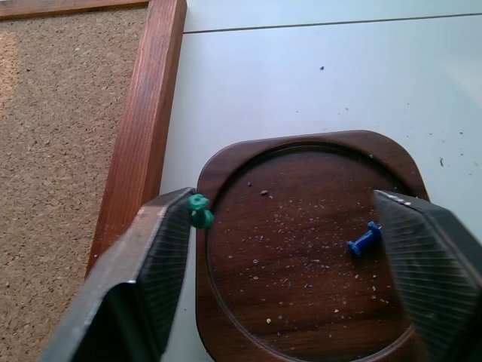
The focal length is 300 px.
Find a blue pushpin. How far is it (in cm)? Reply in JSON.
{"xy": [363, 240], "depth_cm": 12.9}
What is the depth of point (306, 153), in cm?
14.8
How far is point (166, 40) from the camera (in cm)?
17.2
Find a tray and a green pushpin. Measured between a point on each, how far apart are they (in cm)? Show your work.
Tray: at (301, 249), depth ≈ 13.0 cm
Green pushpin: at (198, 211), depth ≈ 9.9 cm
Gap across the image ≈ 4.6 cm
Depth gap = 13.0 − 9.9 = 3.1 cm
Straight-line distance = √(gap across the image² + depth gap²) = √(4.6² + 3.1²) = 5.5 cm
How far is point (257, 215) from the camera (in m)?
0.137
